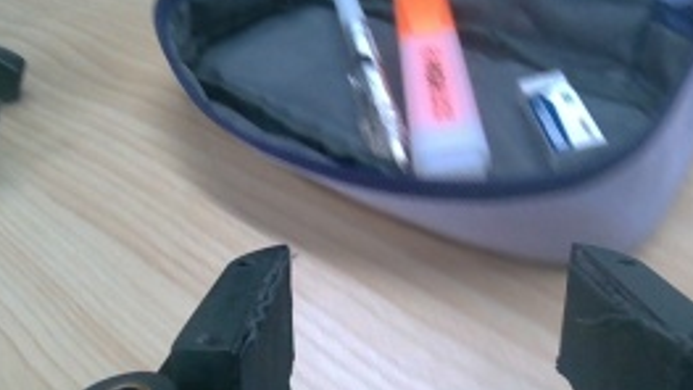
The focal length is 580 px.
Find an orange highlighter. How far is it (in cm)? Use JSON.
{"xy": [449, 148], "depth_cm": 18.7}
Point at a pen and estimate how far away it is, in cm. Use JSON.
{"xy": [380, 117], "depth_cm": 22.7}
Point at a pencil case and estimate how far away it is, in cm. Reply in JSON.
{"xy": [586, 11], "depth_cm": 23.0}
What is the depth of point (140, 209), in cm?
22.3
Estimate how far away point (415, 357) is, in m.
0.167
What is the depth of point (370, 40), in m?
0.265
